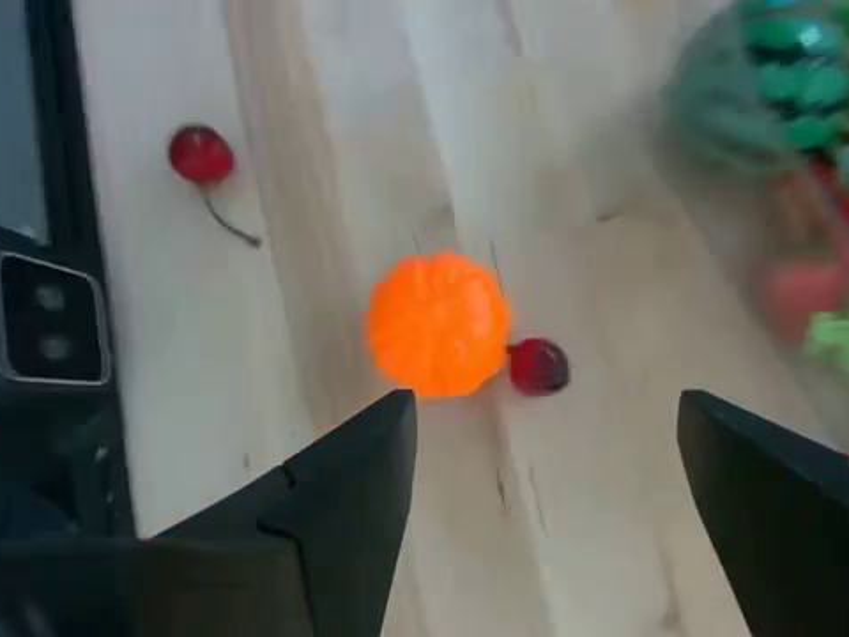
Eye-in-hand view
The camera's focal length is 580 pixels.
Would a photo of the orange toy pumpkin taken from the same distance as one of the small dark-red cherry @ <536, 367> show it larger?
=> yes
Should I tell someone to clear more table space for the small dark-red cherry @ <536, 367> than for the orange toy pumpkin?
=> no
